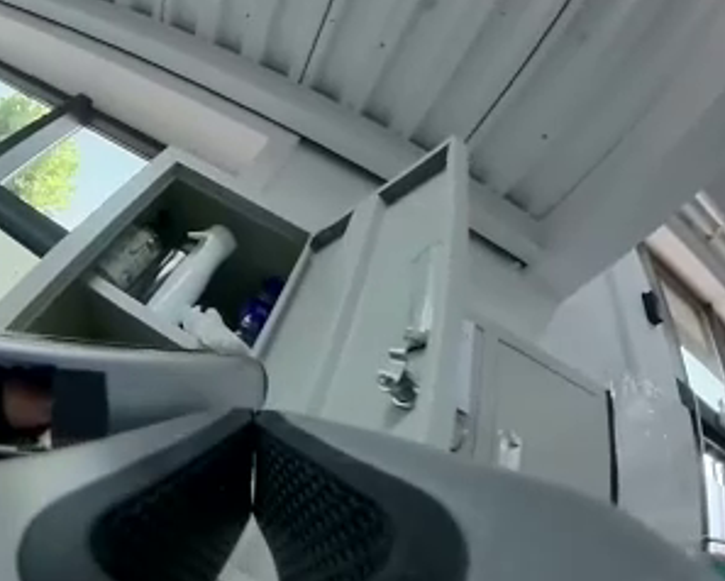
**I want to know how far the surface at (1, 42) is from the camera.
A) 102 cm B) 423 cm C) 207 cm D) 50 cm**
A

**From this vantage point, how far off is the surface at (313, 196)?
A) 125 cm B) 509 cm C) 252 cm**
A

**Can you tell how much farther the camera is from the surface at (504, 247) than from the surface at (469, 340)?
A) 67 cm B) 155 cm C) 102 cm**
C

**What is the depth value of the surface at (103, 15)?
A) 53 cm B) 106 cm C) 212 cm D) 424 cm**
B

